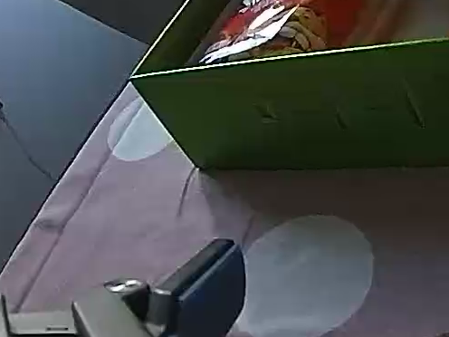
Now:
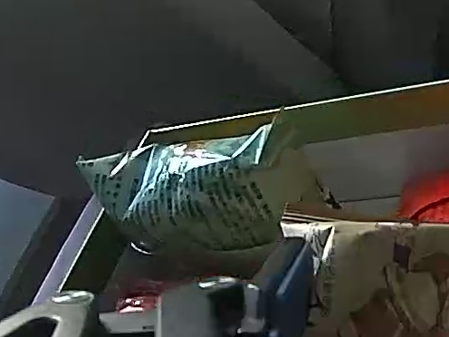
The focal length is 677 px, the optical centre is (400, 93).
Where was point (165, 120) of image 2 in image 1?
out of view
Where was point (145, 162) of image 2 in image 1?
out of view
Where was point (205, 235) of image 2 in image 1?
out of view
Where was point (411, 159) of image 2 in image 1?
out of view
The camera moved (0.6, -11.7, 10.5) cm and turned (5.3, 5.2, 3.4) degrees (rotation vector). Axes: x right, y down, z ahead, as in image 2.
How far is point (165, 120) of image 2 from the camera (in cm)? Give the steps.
Same point in image 1: out of view, so can't triangulate
Estimated depth ≈ 64.6 cm
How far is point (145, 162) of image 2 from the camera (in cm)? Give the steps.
Same point in image 1: out of view, so can't triangulate
Estimated depth ≈ 28.3 cm
